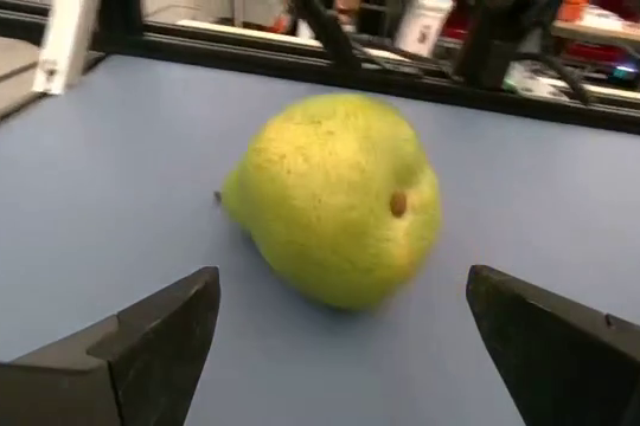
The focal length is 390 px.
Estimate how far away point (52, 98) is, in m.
0.28
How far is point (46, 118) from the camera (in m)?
0.26
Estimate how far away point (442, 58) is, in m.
0.40
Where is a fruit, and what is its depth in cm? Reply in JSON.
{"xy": [330, 193], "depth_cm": 12.9}
